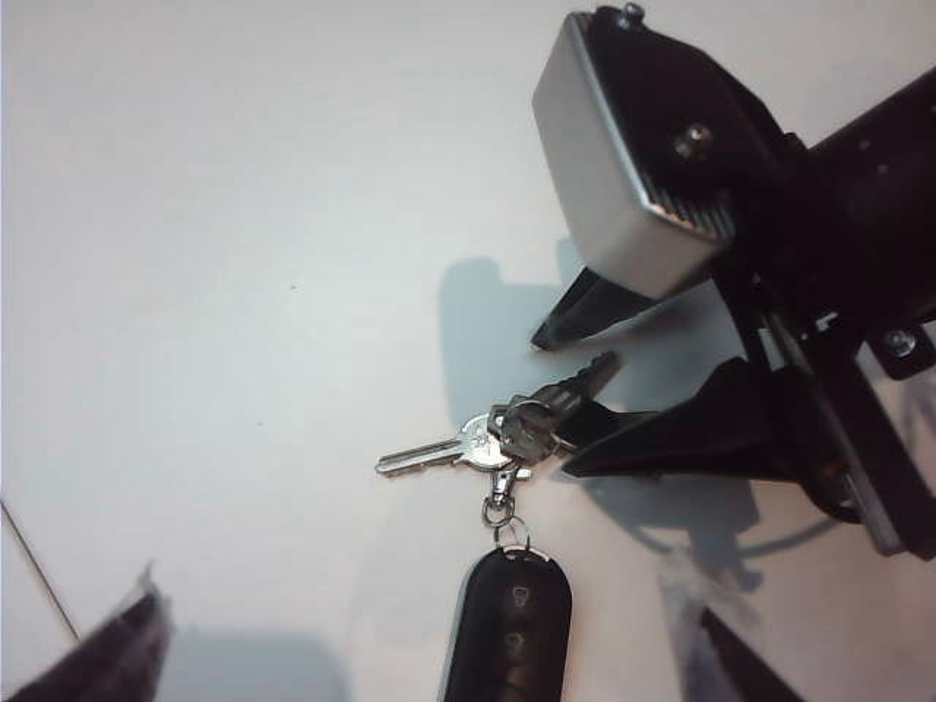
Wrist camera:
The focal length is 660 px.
relative position of the black fob wrt fingertips in gripper coords
(in meters)
Right 0.016 m, then down 0.096 m, then forward 0.072 m
How much reach is still needed along the approach axis to get level with the keys (meters)?
Around 0.135 m
how much to nudge the hand left or right for the keys
(in meters)
Right 0.017 m
